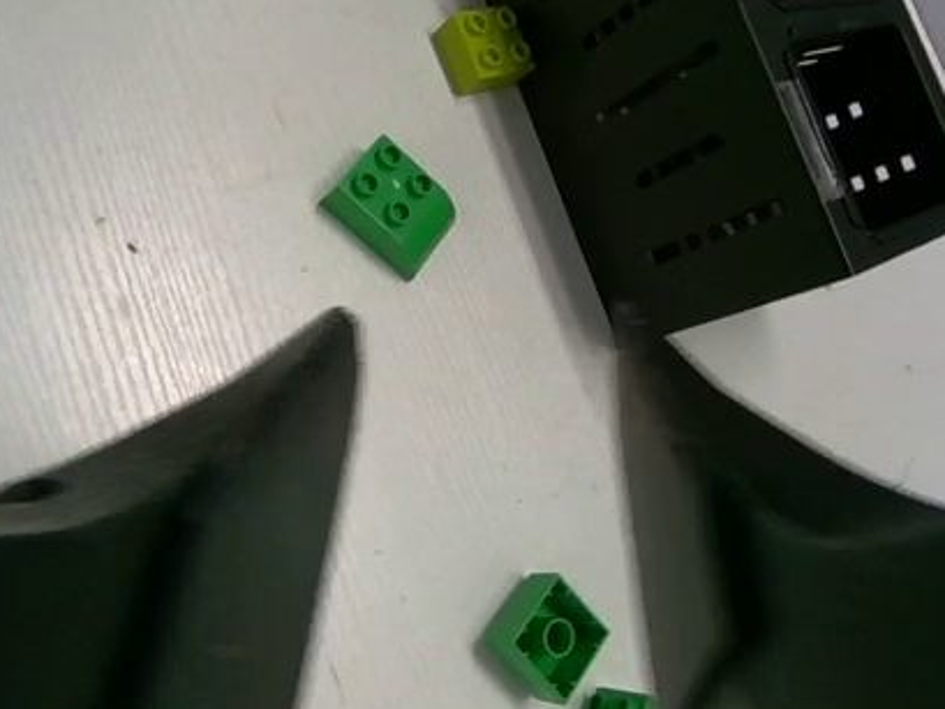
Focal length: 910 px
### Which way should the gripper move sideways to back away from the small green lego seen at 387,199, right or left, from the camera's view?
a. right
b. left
a

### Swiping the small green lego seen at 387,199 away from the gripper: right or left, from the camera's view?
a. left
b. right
a

